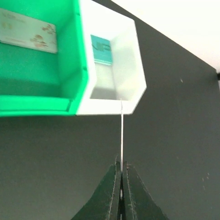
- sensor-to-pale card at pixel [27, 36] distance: 29.3cm.
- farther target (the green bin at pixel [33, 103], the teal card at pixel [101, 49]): The teal card.
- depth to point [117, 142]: 35.9cm.
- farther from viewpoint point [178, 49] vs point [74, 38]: Point [178, 49].
